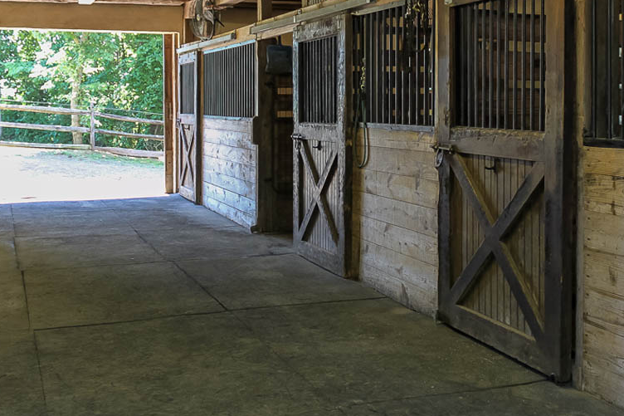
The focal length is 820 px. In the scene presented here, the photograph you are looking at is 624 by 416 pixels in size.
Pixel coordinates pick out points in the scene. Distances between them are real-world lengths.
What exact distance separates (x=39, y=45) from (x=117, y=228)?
51.0ft

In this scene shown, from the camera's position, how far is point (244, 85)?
787 centimetres

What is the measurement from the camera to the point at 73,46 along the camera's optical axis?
19.8 m

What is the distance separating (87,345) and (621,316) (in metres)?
2.45

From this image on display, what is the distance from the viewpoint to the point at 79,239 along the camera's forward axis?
6964mm

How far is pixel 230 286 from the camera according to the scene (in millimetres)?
5235

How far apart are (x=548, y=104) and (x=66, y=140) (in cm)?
1841

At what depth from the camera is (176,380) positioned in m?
3.51

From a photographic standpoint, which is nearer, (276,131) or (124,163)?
(276,131)

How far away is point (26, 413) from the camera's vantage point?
3163 millimetres

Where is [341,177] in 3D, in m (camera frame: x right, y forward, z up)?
(0.20, 5.42, 0.20)

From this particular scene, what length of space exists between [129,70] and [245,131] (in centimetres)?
1399

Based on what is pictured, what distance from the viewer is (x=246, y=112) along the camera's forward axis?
786 centimetres

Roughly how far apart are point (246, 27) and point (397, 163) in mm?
3498

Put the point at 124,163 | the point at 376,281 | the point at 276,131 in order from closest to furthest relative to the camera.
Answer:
the point at 376,281
the point at 276,131
the point at 124,163

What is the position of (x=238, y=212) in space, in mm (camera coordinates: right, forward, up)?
(-702, 7999, -37)

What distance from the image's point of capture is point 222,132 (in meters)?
8.61

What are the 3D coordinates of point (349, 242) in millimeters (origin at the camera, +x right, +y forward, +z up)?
(249, 5411, -227)

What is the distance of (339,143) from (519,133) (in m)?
1.98

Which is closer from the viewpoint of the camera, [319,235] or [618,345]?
[618,345]

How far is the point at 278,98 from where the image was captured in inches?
295

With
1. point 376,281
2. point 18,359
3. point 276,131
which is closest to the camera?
point 18,359
